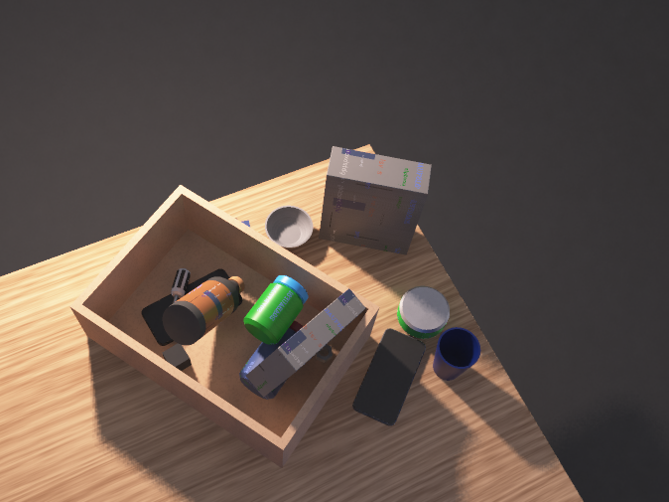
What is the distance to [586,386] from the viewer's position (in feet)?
6.780

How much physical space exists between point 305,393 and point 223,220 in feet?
0.998

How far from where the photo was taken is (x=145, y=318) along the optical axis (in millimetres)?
1228

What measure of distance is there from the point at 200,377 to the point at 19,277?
1.152 feet

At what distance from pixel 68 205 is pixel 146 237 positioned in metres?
1.127

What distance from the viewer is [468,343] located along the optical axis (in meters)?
1.193

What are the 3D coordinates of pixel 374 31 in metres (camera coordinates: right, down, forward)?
(0.139, -0.760, 2.610)

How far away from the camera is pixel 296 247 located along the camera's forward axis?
129.3cm

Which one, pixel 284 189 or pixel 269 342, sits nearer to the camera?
pixel 269 342

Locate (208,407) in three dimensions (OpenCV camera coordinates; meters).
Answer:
(-0.183, 0.228, 1.101)

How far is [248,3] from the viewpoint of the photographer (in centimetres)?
262.3

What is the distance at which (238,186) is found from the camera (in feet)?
7.469

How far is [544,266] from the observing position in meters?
2.230

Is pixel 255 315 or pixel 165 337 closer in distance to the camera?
pixel 255 315

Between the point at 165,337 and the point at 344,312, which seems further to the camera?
the point at 165,337

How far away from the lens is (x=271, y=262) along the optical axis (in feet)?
4.020

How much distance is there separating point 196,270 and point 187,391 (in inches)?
9.84
